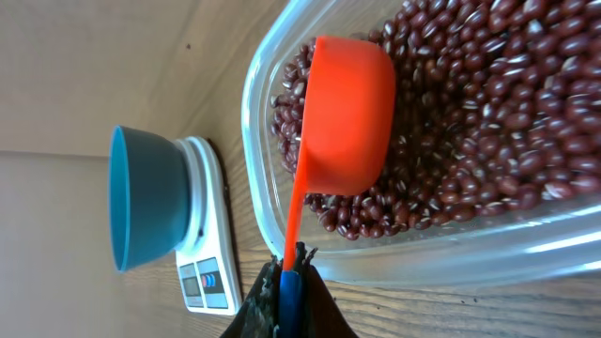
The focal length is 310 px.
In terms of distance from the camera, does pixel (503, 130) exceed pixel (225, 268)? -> No.
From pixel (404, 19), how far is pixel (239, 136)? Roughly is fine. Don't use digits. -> Twenty-four centimetres.
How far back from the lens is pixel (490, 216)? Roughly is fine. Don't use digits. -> Ten centimetres.
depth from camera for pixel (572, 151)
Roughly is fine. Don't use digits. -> Nine centimetres.
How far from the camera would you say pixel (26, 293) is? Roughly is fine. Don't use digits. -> Eighty-seven centimetres.
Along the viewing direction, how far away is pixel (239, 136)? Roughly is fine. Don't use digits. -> Thirty-four centimetres.
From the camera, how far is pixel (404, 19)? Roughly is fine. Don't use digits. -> Thirteen centimetres.
